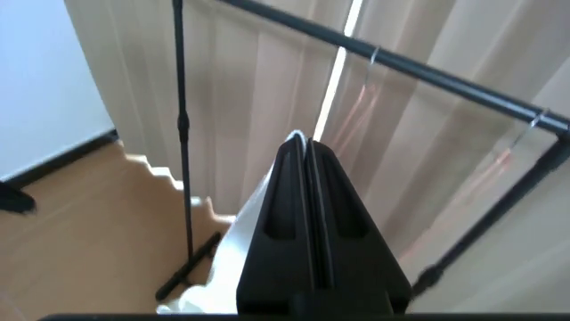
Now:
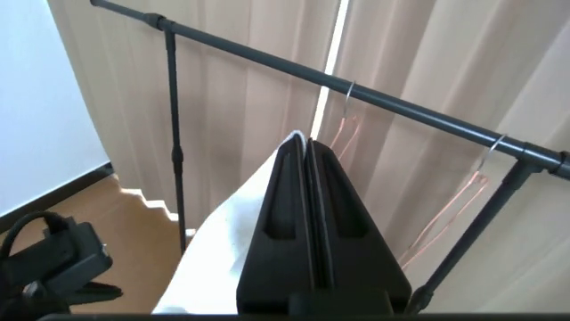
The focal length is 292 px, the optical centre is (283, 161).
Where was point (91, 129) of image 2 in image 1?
[94, 93]
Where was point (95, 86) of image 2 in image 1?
[98, 47]
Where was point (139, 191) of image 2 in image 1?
[144, 158]
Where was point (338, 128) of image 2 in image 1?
[357, 99]
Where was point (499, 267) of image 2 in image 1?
[509, 249]
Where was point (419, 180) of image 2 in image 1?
[434, 157]
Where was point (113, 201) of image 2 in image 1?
[118, 168]
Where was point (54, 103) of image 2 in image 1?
[56, 64]
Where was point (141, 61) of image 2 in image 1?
[145, 20]
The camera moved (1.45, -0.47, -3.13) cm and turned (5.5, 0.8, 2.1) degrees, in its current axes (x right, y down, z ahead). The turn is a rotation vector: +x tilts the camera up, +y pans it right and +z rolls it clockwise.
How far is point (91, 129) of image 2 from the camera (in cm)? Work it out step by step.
Match in image 1: (94, 93)
Lens distortion: small
Corrected for the turn = (94, 93) rotated by (-5.5, -0.8, -2.1) degrees = (89, 128)
Disparity in x = 89 - 91 = -2 px, too small to triangulate
Depth by eye ≈ 168.2 cm
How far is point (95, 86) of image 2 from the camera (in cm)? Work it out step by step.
Match in image 1: (98, 47)
Lens distortion: small
Corrected for the turn = (98, 47) rotated by (-5.5, -0.8, -2.1) degrees = (95, 84)
Disparity in y = 84 - 86 = -2 px, too small to triangulate
Depth by eye ≈ 137.8 cm
